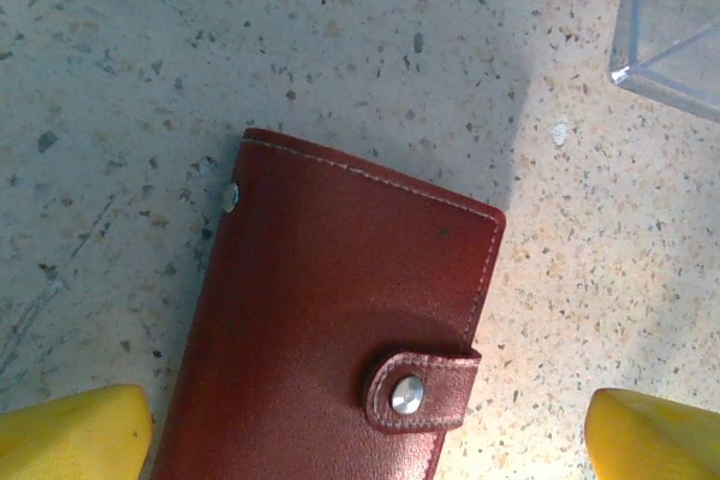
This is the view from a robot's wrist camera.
Please report the distance between the fingertips and the metal stud @ [409, 391].
25 millimetres
